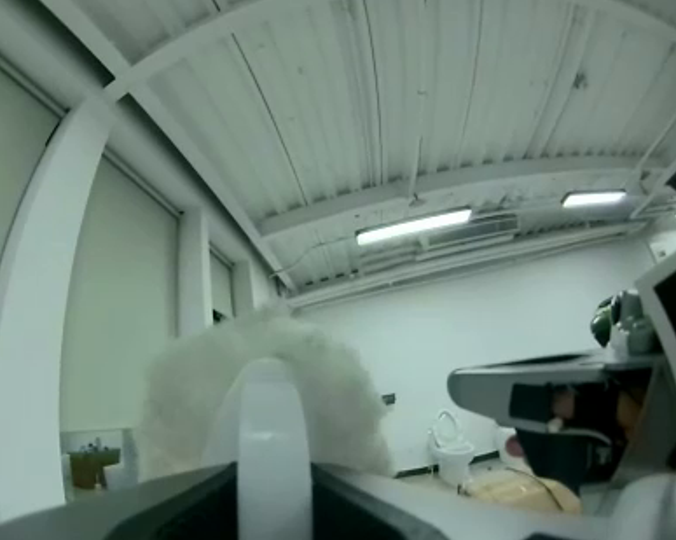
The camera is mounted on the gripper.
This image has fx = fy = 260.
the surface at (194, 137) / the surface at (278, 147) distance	0.60 m
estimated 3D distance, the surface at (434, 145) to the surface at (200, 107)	1.80 m
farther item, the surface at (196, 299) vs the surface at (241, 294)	the surface at (241, 294)
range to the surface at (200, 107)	1.42 m
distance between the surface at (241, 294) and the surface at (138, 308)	1.28 m
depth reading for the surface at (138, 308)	1.05 m
